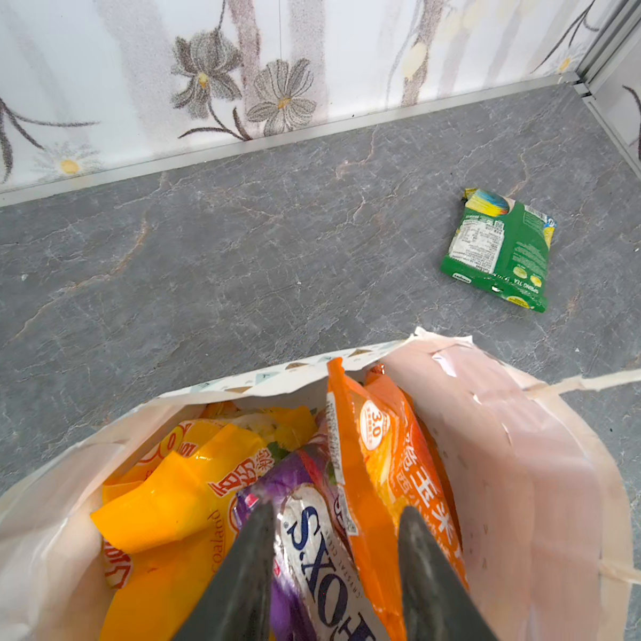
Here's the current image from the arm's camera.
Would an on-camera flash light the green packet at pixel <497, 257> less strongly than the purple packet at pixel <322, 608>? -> yes
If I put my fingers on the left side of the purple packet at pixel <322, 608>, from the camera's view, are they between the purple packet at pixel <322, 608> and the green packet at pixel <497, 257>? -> no
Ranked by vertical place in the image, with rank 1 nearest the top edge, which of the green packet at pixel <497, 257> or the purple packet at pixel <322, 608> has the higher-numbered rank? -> the purple packet
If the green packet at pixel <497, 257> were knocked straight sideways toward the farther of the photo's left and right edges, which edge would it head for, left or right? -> left
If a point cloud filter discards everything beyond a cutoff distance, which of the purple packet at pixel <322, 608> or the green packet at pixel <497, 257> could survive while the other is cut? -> the purple packet
